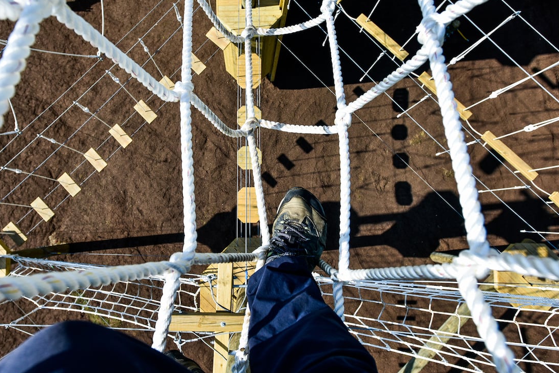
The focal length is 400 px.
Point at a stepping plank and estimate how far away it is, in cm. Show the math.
Location: (207, 322)
Edges: (169, 324), (243, 321)
Size in pixels = √((243 − 169)² + (324 − 321)²) = 74 px
Physical size ≈ 25.9 cm
Depth = focal length × physical size / size in pixels = 400 × 25.9 / 74 = 140.0 cm
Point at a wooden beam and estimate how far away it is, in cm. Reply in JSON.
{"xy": [225, 337], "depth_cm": 159.6}
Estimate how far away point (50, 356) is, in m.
0.656
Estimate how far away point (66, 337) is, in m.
0.675
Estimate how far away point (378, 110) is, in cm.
236.1
